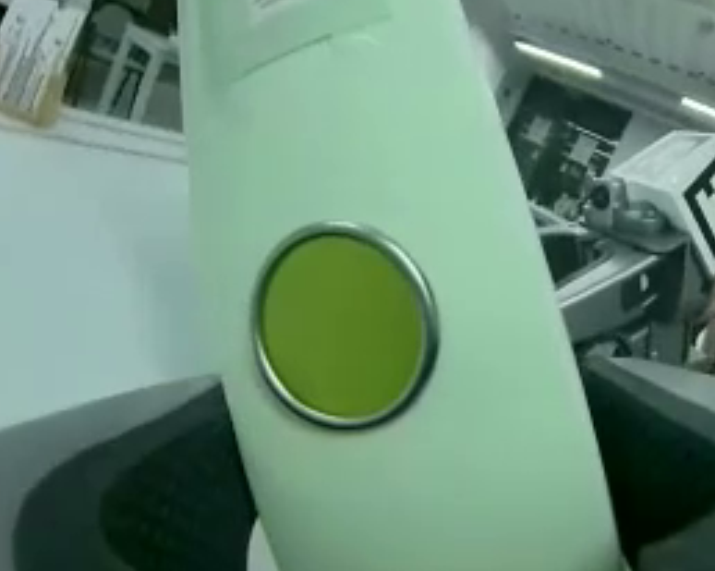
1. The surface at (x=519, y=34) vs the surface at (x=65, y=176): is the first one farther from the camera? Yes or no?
yes
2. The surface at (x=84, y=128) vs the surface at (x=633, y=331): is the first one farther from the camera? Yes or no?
yes
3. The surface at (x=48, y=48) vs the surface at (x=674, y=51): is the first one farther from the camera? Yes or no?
no
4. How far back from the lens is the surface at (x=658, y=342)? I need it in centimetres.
23.1 cm
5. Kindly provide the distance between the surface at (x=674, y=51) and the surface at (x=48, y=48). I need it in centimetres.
503.4 cm
